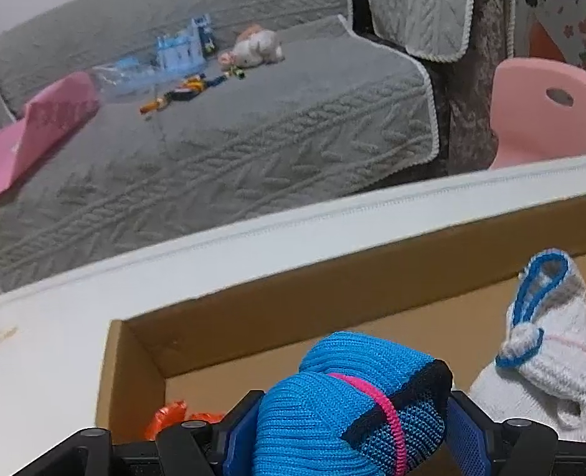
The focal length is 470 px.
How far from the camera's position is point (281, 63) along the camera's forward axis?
109.1 cm

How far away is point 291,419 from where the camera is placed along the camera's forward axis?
11.1 centimetres

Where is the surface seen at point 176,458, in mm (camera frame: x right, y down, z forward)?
(-25, 44, 85)

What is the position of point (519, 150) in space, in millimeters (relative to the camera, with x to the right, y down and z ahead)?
(390, -163, 742)

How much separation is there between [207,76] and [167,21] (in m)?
0.322

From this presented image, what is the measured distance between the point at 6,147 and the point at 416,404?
119.3 cm

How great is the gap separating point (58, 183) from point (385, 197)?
813mm

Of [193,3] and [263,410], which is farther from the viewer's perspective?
[193,3]

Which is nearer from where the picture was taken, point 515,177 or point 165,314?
point 165,314

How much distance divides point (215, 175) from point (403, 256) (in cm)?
77.7

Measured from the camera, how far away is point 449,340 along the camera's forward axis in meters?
0.221

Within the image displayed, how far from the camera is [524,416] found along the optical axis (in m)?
0.146

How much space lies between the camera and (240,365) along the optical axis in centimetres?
23.7

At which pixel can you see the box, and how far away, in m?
(380, 271), 0.230 m

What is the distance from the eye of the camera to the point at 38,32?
1.229m

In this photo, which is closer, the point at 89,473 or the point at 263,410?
the point at 89,473

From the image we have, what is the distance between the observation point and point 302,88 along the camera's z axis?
943mm

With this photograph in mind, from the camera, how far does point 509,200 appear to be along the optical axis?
0.323 meters
